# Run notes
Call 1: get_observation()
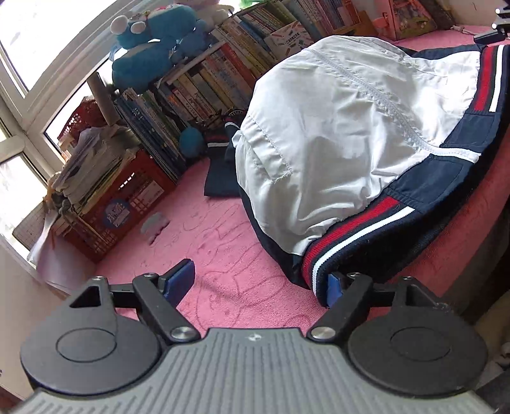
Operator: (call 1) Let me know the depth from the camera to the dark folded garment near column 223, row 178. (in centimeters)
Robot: 35.8
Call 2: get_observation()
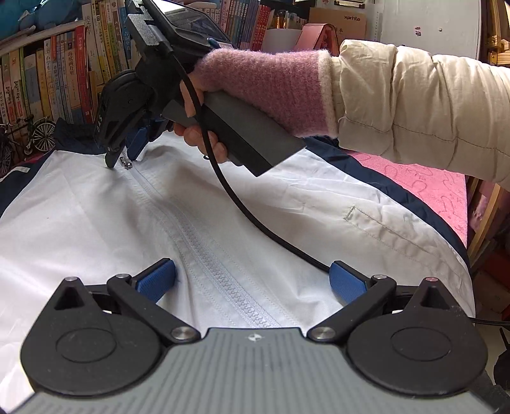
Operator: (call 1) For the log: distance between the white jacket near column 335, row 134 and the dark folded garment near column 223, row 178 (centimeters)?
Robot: 22.5
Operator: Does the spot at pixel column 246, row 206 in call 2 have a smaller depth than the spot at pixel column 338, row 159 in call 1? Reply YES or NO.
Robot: NO.
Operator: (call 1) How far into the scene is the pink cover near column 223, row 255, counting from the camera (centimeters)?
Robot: 23.8
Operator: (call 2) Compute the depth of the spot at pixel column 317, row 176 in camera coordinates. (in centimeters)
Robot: 24.6
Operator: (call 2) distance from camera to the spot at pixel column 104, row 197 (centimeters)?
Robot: 19.1
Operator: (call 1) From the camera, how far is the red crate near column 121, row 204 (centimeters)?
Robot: 57.5
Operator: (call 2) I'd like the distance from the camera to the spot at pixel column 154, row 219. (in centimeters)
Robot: 17.6
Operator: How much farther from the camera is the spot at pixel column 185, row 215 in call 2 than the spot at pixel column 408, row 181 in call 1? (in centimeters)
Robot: 4.7
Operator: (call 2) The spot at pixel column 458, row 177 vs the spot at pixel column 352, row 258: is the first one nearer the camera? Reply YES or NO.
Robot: NO.
